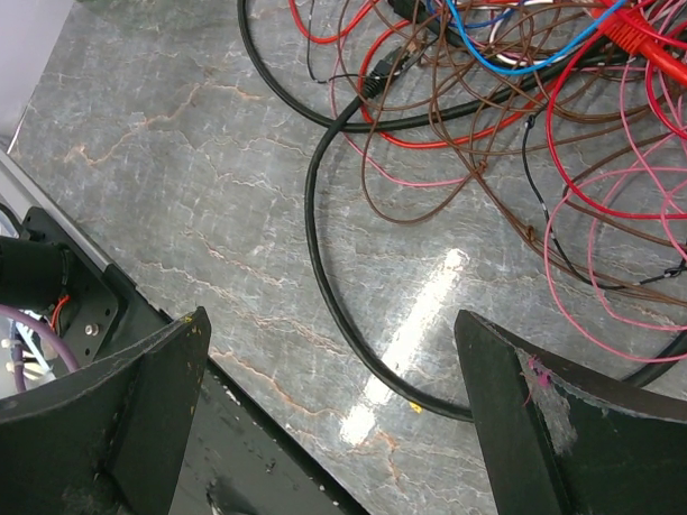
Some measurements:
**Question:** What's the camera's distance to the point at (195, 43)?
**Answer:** 383 millimeters.

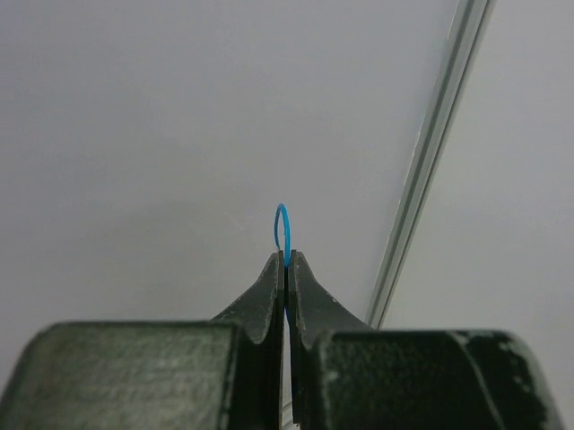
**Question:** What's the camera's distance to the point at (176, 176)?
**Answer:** 319 millimeters.

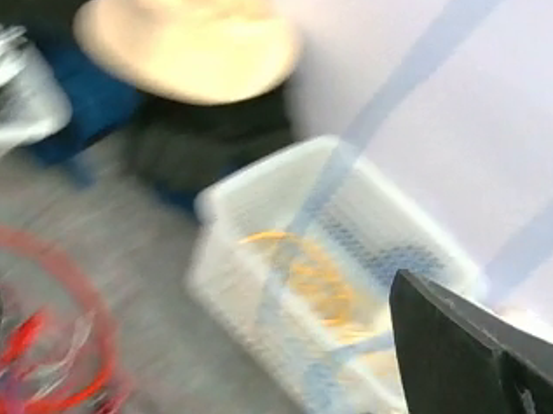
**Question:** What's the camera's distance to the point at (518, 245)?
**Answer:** 835 millimeters.

